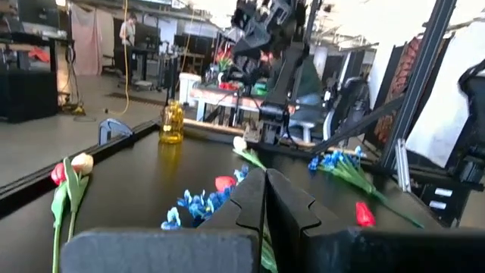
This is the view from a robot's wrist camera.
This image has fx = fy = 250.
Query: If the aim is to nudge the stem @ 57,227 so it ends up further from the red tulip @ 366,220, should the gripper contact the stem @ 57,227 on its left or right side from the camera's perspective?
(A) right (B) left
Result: (A)
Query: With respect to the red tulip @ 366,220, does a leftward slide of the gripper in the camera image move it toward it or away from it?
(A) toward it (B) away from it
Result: (B)
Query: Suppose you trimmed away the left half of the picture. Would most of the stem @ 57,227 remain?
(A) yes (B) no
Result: (B)
